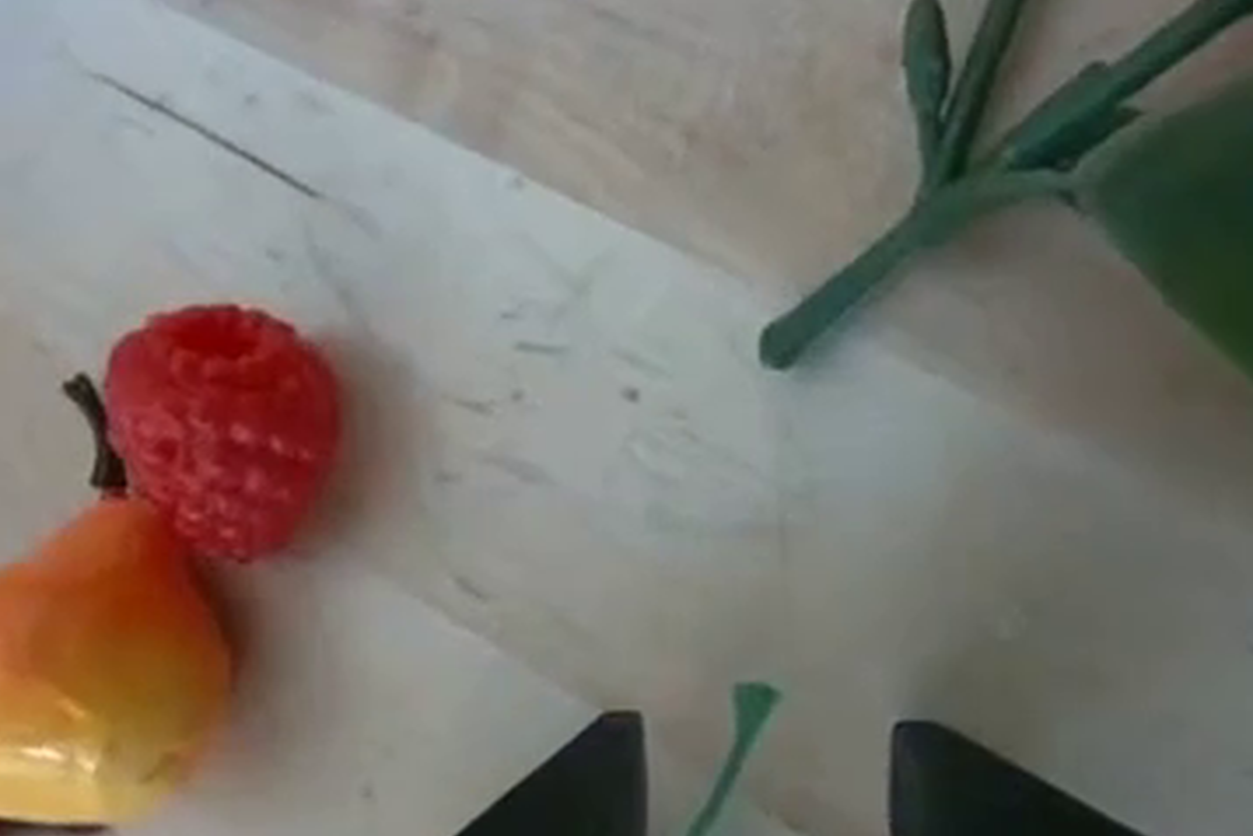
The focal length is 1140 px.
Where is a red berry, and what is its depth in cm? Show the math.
Location: (218, 379)
Edges: (138, 332), (311, 505)
Span in the image = √((311 − 138)² + (505 − 332)²) = 245 px
Actual span ≈ 2.4 cm
Depth = focal length × actual span / span in the image = 1140 × 2.4 / 245 = 11.2 cm
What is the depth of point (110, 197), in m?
0.134
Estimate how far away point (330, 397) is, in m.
0.117
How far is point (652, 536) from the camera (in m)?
0.115
